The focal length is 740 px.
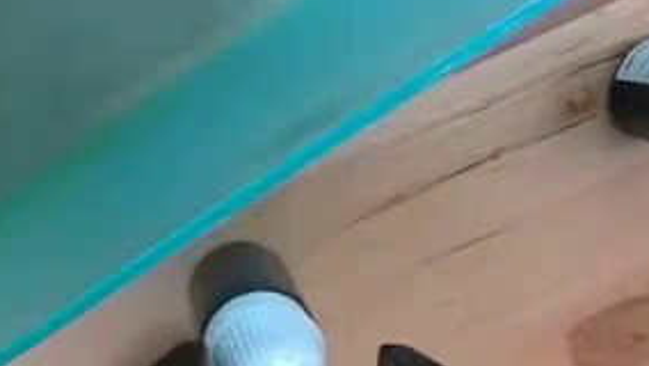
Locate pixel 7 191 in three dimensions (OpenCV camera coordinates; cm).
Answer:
(-5.4, 0.1, 12.1)

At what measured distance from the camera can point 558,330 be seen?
0.154 metres

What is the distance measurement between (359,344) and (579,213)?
0.161 ft

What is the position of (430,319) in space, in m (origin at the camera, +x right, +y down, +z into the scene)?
(0.020, 0.027, 0.146)

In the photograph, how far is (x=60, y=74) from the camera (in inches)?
4.70

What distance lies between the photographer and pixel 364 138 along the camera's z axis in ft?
0.443

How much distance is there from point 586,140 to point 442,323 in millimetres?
43

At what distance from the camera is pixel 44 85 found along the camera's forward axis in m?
0.119

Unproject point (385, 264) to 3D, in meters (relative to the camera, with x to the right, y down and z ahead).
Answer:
(0.011, 0.015, 0.141)

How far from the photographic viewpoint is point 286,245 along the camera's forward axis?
13.6 cm

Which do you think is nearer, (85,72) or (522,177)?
(85,72)

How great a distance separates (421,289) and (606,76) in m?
0.051

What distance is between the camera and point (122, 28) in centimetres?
12.0

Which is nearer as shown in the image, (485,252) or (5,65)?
(5,65)

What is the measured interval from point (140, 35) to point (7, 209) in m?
0.037

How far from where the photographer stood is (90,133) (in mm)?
122

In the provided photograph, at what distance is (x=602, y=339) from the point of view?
0.157m

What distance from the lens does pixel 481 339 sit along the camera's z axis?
0.150 meters

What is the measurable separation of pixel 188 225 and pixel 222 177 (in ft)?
0.035

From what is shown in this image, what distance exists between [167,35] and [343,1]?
0.030 meters
